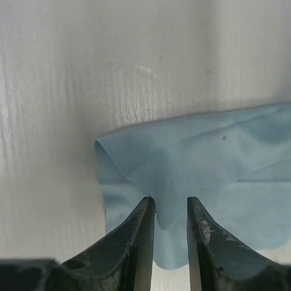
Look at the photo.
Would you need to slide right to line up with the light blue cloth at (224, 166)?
Yes
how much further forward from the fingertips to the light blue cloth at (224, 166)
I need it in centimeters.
2.9
